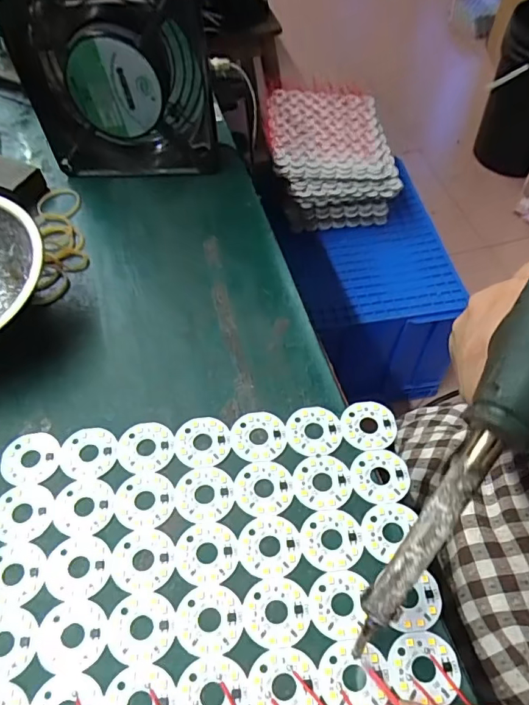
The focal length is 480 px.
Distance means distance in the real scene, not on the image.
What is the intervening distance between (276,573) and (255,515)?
0.031 meters

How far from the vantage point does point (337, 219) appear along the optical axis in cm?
109.2

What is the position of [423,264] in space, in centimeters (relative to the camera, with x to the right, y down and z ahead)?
(33.5, -17.6, 104.3)

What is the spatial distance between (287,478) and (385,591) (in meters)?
0.087

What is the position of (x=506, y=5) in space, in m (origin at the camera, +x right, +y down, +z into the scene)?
(0.754, -1.049, 1.675)

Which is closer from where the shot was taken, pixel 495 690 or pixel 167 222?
pixel 495 690

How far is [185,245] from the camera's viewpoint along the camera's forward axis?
36.3 cm

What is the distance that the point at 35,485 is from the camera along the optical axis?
9.73 inches

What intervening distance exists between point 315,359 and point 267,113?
92.3cm

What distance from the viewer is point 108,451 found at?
259 millimetres

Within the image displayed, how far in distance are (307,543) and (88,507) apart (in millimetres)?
113

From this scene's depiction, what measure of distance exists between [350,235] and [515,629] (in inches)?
37.75

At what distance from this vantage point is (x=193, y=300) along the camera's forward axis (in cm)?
32.6

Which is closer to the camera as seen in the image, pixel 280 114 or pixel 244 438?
pixel 244 438

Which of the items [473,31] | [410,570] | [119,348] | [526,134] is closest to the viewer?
[410,570]

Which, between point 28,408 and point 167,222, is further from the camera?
point 167,222

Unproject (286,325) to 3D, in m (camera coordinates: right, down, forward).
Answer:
(0.014, -0.015, 0.311)

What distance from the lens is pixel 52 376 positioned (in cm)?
29.1

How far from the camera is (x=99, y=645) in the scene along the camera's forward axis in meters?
0.197

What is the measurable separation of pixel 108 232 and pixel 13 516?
21.3 cm

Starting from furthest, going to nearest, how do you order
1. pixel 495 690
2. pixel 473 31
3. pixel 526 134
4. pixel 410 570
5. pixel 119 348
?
pixel 473 31 → pixel 526 134 → pixel 119 348 → pixel 495 690 → pixel 410 570

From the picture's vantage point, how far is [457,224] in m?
1.579

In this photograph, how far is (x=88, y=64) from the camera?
0.345 metres
